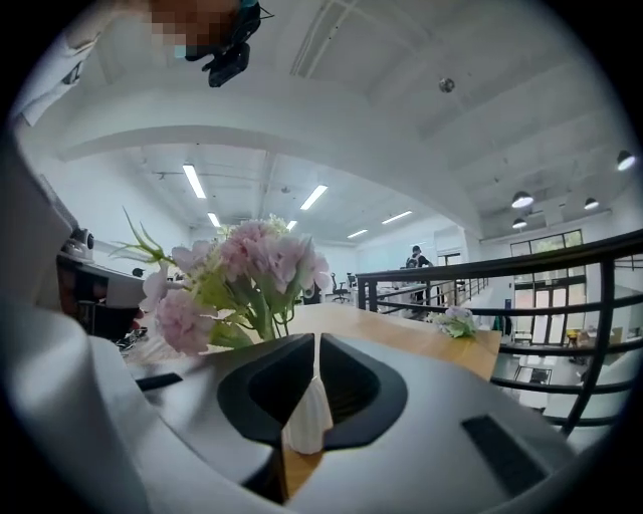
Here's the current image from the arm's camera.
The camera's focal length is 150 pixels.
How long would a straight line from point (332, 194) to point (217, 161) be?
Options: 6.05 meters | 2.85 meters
2.85 meters
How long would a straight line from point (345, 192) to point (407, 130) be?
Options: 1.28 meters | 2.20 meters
2.20 meters
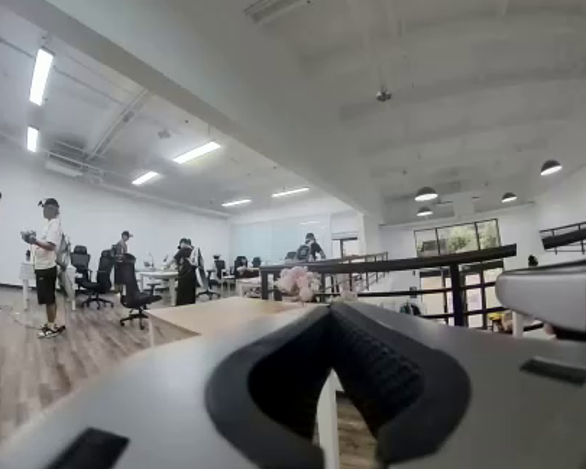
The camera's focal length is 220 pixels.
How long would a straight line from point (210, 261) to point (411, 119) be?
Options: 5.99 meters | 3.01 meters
5.99 meters
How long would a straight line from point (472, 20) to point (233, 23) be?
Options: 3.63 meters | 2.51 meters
2.51 meters
